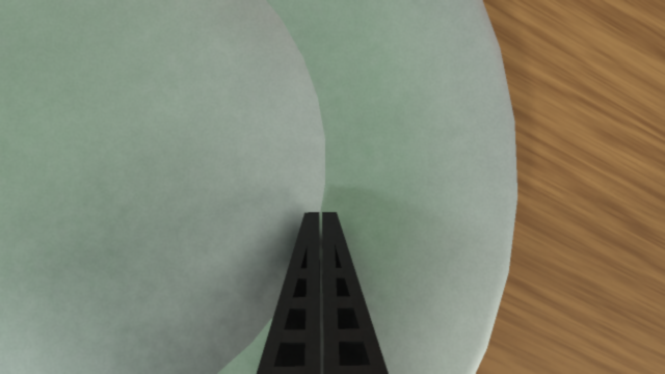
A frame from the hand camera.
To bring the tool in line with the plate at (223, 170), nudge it left.
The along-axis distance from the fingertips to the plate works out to 0.014 m.
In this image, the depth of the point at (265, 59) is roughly 0.171 m.
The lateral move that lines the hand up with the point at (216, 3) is 0.030 m to the left.
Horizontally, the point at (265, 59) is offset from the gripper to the left.
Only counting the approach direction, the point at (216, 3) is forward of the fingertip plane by 0.050 m.
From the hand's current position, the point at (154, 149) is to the left.
